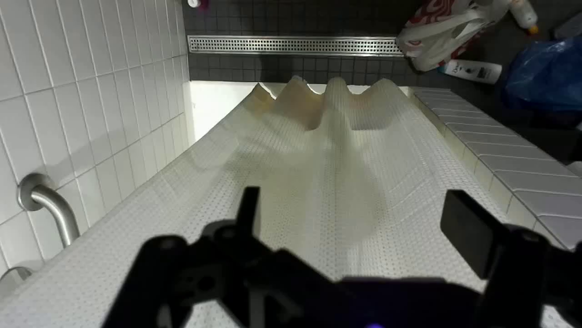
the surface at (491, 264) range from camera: 123 millimeters
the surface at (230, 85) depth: 1084 millimeters
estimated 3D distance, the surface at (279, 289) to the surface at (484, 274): 88 millimeters
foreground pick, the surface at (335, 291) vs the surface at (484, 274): The surface at (335, 291)
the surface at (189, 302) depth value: 111 millimeters
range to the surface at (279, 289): 83 millimeters
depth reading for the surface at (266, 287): 87 millimeters
